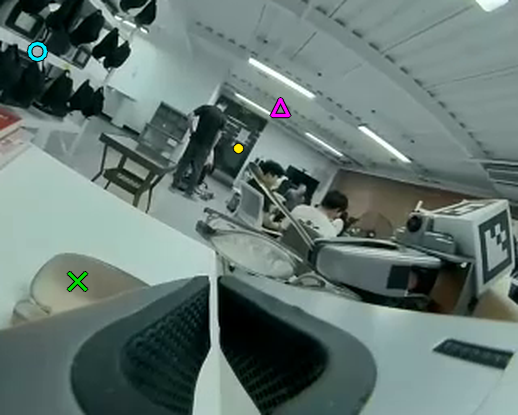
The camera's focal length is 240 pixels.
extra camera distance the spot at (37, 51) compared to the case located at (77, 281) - 0.46 m
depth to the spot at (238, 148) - 4.19 m
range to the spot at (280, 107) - 4.01 m
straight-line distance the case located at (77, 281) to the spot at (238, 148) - 4.10 m
